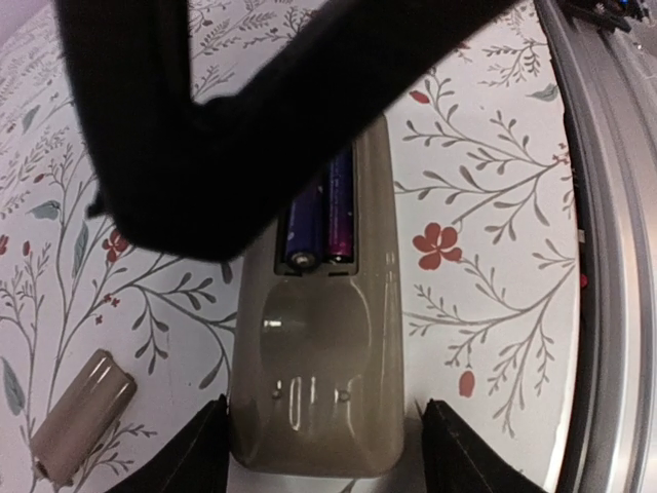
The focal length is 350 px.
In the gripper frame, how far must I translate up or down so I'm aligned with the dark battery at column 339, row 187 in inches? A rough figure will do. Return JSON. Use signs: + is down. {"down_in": -2}
